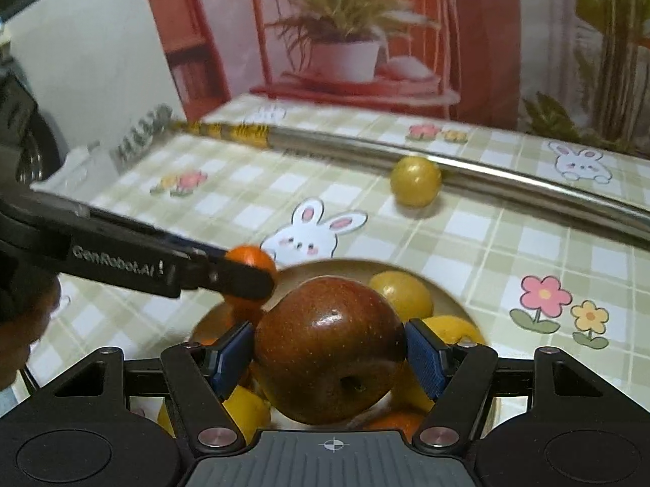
Could a parallel gripper set to 10 cm close around the yellow round fruit at (415, 178)? Return a boolean.

true

Which object, the lemon at (250, 412) or the dark red apple, has more distance to the camera?

That would be the lemon.

What's the distance between the yellow round fruit at (415, 178) and the lemon at (250, 412) in cm?

Somewhere around 24 cm.

Distance of the yellow round fruit at (415, 178) from the lens in cm?

The depth is 33 cm.

